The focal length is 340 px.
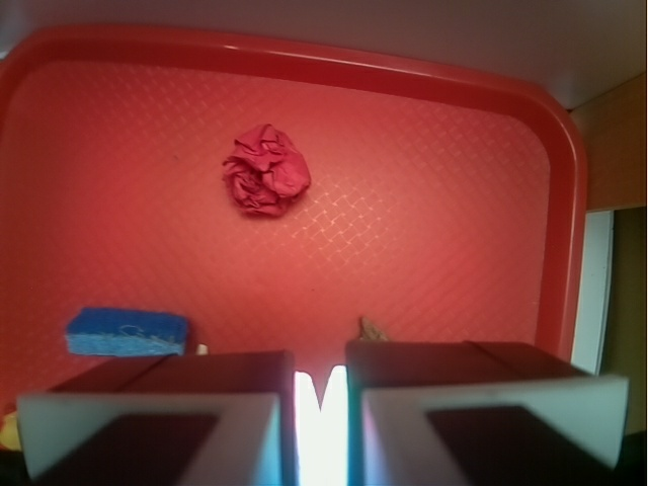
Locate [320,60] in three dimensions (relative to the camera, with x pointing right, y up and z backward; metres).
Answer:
(0.008, 0.115, -0.201)

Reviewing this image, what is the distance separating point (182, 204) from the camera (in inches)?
8.12

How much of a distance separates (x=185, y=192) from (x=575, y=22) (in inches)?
9.40

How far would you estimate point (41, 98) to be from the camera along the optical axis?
0.202m

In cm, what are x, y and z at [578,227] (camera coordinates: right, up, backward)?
(17.8, 1.4, -20.7)

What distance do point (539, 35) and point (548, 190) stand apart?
0.324ft

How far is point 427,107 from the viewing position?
21.4 centimetres

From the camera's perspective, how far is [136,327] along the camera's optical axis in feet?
0.595

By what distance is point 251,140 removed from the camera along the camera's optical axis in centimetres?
16.7

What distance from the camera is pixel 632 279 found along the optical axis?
20.6 cm

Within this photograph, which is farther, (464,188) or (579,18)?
(464,188)

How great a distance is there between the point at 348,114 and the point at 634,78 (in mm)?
182

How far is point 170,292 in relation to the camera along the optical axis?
0.206m

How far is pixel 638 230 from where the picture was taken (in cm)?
20.5

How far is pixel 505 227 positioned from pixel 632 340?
11.7cm

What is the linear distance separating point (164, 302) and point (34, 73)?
6.97 inches

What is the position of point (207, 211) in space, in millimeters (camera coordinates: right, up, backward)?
(-63, 23, -207)

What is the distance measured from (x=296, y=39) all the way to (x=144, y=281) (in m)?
0.177

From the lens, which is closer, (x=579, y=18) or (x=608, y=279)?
(x=579, y=18)

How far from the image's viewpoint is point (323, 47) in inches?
7.93
